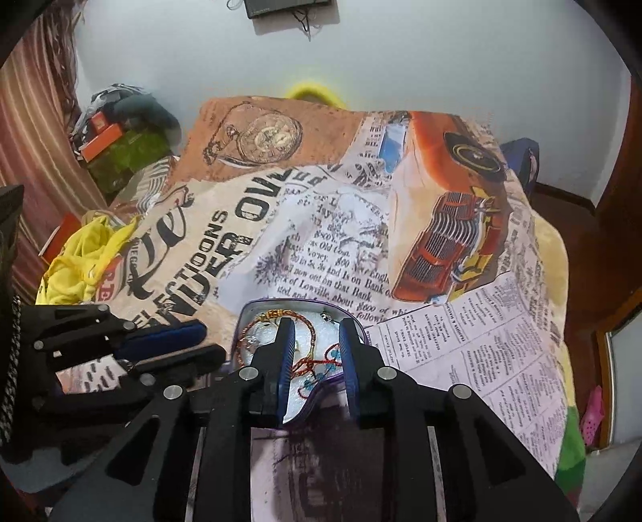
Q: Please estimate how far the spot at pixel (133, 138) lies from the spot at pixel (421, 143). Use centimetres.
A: I'd say 154.1 cm.
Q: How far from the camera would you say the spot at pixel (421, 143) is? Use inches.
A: About 16.8 in from the camera.
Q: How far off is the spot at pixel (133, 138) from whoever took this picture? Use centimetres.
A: That's 106.0 cm.
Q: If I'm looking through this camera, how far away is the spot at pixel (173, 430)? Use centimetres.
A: The depth is 4.9 cm.
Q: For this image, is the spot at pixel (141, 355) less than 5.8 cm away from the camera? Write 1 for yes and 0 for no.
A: 0
